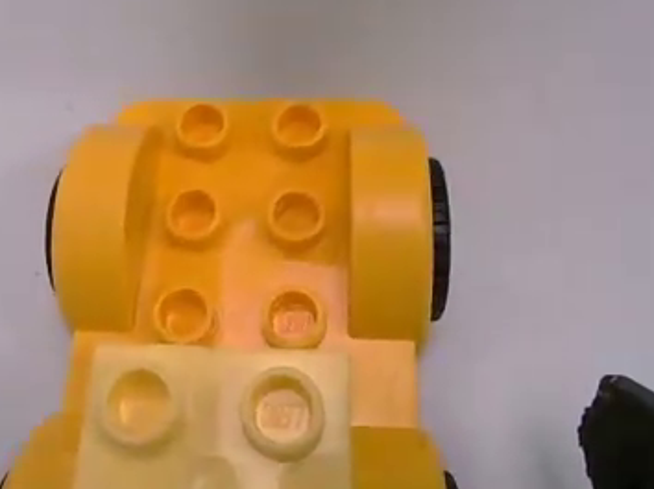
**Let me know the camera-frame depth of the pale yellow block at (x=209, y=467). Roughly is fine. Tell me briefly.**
3 inches.

